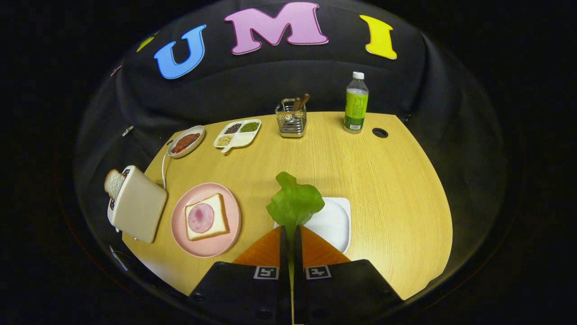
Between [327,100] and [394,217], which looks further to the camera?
[327,100]

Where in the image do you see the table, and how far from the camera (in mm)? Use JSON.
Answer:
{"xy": [383, 180], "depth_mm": 305}

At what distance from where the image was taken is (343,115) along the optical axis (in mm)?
527

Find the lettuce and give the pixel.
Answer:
(295, 203)

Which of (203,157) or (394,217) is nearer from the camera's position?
(394,217)

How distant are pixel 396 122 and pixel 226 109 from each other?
758 millimetres

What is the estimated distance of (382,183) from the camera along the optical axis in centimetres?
30.1

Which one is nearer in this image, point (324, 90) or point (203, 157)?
point (203, 157)

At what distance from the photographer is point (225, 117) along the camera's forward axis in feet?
2.095

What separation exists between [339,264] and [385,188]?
0.942ft

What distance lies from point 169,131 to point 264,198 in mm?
919

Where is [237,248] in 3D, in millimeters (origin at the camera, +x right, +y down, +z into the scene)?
(-109, 178, 236)

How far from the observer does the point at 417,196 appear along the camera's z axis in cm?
25.6

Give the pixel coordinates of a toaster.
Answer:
(137, 205)

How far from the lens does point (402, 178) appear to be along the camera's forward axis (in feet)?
0.982

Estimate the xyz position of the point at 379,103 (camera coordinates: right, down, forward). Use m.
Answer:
(0.412, -0.357, 0.552)

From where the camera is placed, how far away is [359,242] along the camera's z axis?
22.0 centimetres

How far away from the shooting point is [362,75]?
0.267m

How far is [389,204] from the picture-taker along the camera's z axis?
0.261 meters

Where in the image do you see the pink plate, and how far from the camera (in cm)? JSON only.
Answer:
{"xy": [180, 225], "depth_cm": 25.4}

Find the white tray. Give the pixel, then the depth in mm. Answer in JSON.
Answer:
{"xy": [335, 223], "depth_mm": 245}

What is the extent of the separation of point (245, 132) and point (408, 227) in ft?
1.876

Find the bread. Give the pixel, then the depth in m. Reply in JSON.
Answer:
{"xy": [206, 217], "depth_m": 0.258}
